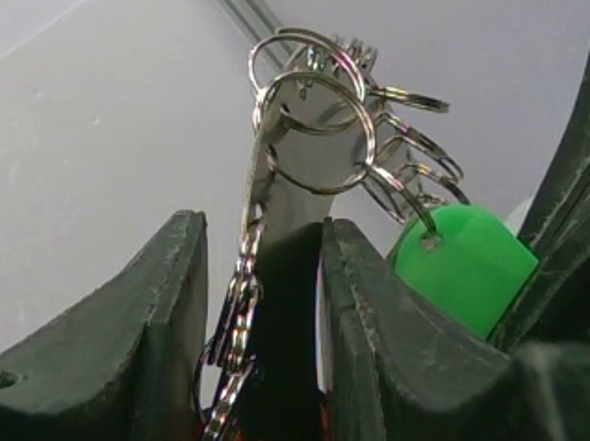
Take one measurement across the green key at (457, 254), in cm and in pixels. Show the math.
True size: about 2.3 cm
Endpoints: (413, 221), (514, 296)
Apparent size = sqrt((514 - 413)^2 + (296 - 221)^2) = 126 px
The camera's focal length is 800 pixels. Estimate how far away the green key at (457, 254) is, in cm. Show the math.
Depth = focal length * true size / apparent size = 800 * 2.3 / 126 = 14.6 cm
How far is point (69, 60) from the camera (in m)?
0.831
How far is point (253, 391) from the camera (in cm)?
12.0
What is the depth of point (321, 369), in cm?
12.4
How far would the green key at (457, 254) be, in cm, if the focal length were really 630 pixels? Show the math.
Depth = focal length * true size / apparent size = 630 * 2.3 / 126 = 11.5 cm
